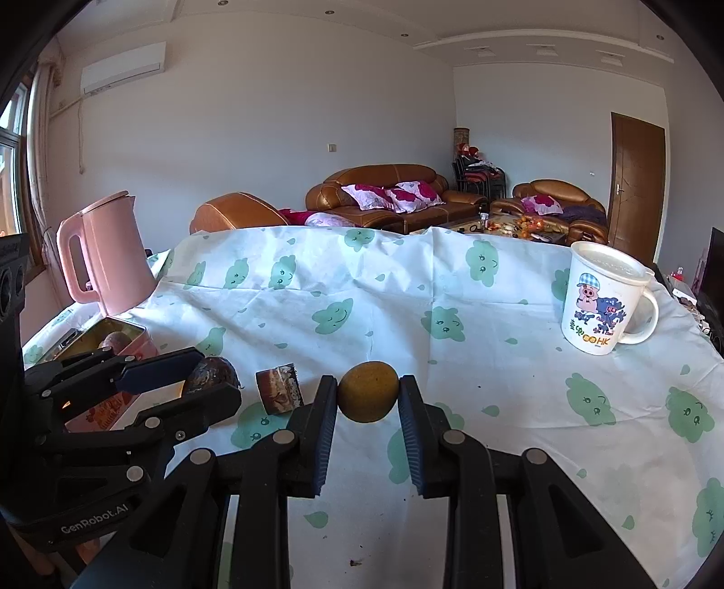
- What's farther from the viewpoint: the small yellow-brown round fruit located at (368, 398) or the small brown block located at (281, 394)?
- the small brown block
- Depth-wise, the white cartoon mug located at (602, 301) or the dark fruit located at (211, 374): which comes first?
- the dark fruit
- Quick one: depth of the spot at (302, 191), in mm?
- 2592 mm
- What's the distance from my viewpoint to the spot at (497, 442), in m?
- 0.156 m
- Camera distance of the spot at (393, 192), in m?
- 2.622 m
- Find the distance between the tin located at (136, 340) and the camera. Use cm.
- 20.6 cm
